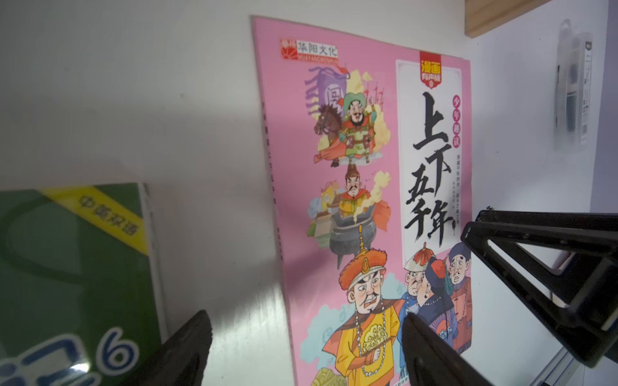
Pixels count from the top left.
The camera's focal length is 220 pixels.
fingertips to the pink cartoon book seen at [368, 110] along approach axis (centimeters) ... 7.8
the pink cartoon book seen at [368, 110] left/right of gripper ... right
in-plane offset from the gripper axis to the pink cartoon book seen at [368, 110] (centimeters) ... right by 3.8; up by 7.3
